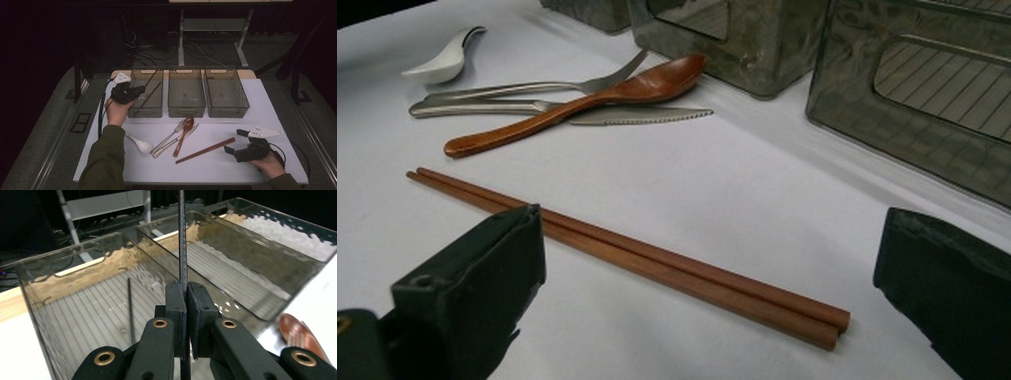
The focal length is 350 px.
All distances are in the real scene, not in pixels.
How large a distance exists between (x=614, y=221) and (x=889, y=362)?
0.13m

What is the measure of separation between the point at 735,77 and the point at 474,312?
21.5cm

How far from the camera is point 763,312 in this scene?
0.427 feet

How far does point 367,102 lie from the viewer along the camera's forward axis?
291 millimetres

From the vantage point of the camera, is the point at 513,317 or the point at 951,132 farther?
the point at 951,132

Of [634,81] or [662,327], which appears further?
[634,81]

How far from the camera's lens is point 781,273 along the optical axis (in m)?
0.14

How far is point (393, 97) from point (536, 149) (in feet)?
0.57

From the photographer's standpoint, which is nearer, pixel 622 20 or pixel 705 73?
pixel 705 73

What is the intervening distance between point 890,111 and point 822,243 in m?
0.08

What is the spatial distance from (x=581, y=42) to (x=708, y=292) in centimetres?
28.1

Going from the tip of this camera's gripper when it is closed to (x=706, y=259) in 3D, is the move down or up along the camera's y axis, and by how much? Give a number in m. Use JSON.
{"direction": "down", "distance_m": 0.024}

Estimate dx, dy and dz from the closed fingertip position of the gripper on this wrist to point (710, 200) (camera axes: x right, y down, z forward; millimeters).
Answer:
(10, -1, 65)

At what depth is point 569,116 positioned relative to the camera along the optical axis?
0.783ft

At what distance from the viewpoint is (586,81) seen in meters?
0.27

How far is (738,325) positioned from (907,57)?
0.23 m

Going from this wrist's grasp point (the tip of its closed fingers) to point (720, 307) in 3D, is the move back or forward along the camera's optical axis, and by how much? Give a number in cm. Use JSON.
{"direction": "forward", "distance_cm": 2.5}

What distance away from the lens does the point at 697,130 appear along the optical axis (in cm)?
21.7

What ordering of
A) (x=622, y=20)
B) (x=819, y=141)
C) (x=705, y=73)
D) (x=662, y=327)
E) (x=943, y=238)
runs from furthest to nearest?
(x=622, y=20)
(x=705, y=73)
(x=819, y=141)
(x=662, y=327)
(x=943, y=238)

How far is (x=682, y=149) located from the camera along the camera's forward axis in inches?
8.11

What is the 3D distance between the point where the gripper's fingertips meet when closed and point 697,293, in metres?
0.04

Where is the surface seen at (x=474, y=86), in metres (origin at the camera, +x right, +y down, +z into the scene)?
(-0.168, -0.088, 0.290)

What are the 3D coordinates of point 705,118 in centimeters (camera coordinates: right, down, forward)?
(2.0, -4.7, 22.4)

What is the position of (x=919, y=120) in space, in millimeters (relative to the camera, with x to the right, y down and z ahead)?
(117, -34, 163)

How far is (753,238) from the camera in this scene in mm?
159

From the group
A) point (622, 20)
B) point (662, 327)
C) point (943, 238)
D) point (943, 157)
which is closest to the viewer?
point (943, 238)

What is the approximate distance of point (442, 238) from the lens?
18.0 centimetres
